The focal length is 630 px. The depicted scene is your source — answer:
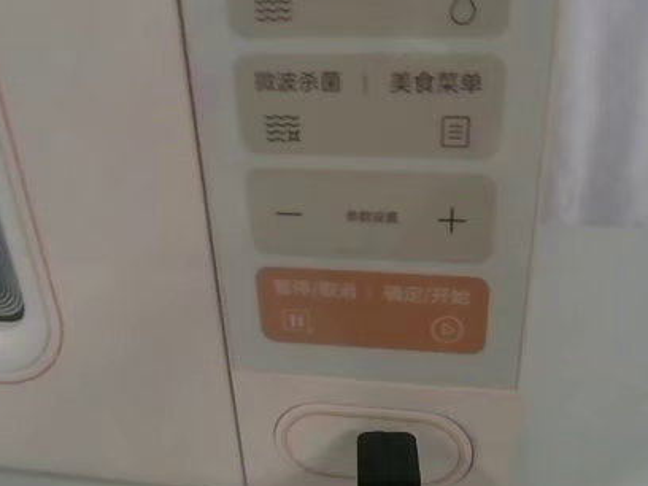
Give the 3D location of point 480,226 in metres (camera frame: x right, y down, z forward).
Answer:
(0.036, -0.004, 0.141)

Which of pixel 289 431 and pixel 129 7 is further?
pixel 289 431

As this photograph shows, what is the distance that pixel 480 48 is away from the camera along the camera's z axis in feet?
0.406

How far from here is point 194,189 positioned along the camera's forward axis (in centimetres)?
15.2

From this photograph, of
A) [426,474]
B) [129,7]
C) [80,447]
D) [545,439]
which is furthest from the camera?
[545,439]

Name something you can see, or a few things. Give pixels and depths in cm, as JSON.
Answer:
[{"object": "button", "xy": [323, 440], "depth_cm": 18.1}]

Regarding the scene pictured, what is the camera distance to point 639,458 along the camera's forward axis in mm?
223

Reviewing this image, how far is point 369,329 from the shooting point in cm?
15.9

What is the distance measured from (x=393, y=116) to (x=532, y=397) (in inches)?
6.58

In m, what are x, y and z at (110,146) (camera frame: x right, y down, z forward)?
(-0.051, -0.023, 0.152)

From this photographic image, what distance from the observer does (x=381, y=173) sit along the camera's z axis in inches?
5.50

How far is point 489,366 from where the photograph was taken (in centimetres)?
15.8

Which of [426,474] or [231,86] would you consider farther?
[426,474]

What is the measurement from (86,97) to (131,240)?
0.037 m

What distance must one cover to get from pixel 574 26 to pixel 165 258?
0.371m

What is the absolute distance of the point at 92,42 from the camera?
141mm

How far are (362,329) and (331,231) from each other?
28mm

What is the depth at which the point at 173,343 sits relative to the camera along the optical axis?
0.176 meters
